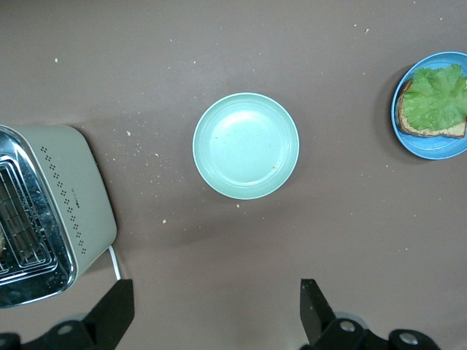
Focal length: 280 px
To center the blue plate at (245, 140) on the tool axis, the gripper moves 3 centimeters to the right and 10 centimeters up.
Compared with the fingertips, the toaster sits off to the side by 23 centimeters to the left.
Along the gripper's pointing direction, the toaster lies ahead of the fingertips by 21 centimeters.
The camera sees the blue plate at (245, 140) at a depth of 54 centimeters.
